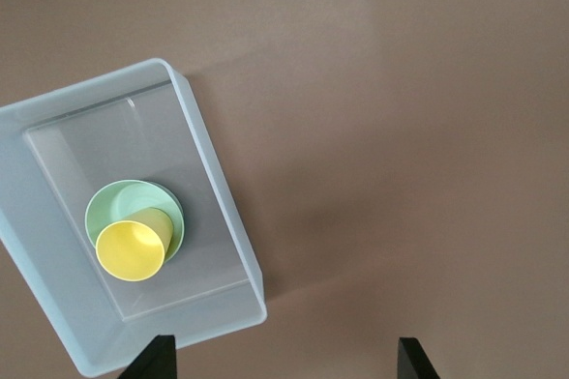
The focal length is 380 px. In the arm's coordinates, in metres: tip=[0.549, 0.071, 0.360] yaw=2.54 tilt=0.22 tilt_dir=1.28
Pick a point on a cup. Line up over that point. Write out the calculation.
Cup: at (132, 246)
Spot straight below the gripper: (286, 170)
Error right in the picture ≈ -0.203 m
Error up in the picture ≈ -0.082 m
Picture right, in the arm's axes = (cos(yaw), sin(yaw)) = (cos(2.54), sin(2.54)) = (-0.824, 0.566)
Picture up, in the arm's axes = (-sin(yaw), cos(yaw)) = (-0.566, -0.824)
Move = error right × picture right + error up × picture up = -0.203 × (-0.824, 0.566) + (-0.082) × (-0.566, -0.824) = (0.214, -0.047) m
New position = tip + move = (0.549, 0.071) + (0.214, -0.047) = (0.763, 0.024) m
Length of the move = √(0.214² + (-0.047)²) = 0.219 m
Lined up already (within 0.02 m)? 0.219 ≥ 0.02, so no
